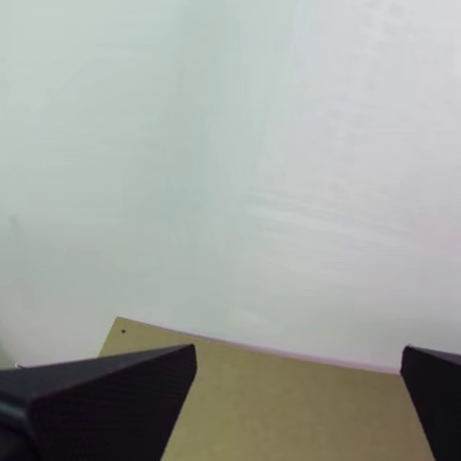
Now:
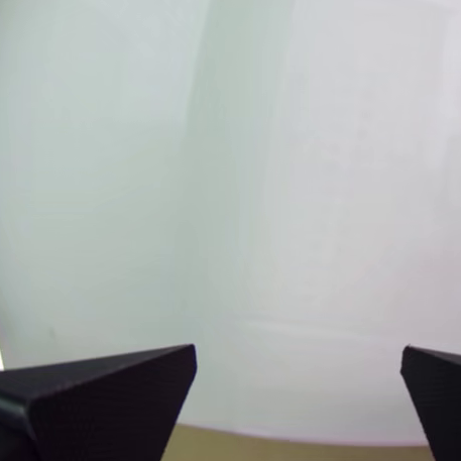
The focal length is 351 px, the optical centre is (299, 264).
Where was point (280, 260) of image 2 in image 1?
[303, 133]
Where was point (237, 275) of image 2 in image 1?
[242, 148]
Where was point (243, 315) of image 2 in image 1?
[246, 201]
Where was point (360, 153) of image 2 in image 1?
[428, 11]
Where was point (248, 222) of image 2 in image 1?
[264, 78]
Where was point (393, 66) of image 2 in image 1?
out of view
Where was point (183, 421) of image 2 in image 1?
[165, 326]
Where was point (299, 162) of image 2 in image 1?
[344, 7]
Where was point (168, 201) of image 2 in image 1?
[157, 48]
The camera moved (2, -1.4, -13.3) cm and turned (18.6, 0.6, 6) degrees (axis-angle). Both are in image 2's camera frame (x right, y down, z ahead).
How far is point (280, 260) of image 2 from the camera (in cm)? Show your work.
Match in image 1: (303, 133)
Lens distortion: too large to triangulate
Depth by eye ≈ 52.3 cm
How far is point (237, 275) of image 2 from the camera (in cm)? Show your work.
Match in image 1: (242, 148)
Lens distortion: too large to triangulate
Depth by eye ≈ 52.7 cm
